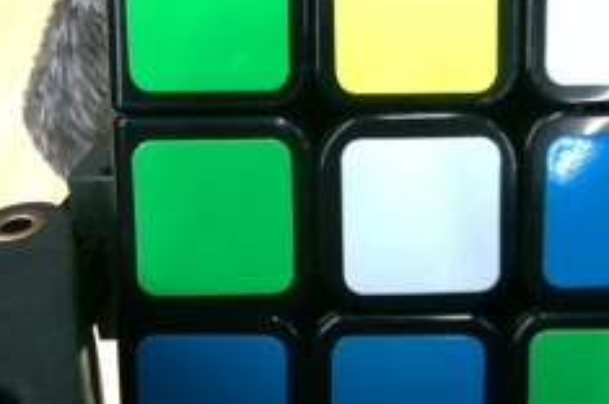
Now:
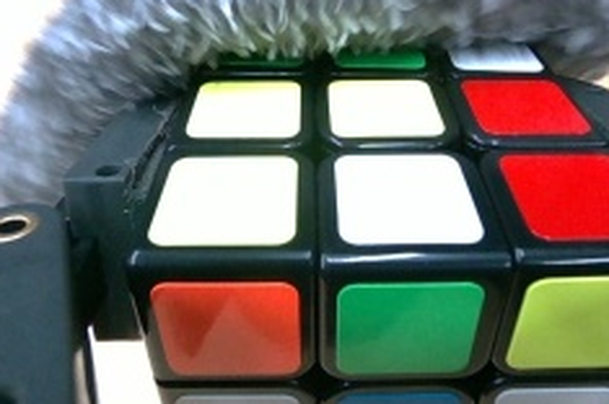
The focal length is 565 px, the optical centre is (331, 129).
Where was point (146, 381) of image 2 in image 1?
hidden
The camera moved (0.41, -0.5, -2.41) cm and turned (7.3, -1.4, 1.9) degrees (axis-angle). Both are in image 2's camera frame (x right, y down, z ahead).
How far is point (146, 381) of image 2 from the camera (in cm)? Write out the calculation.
In image 1: hidden, so can't triangulate
Depth ~ 20.1 cm
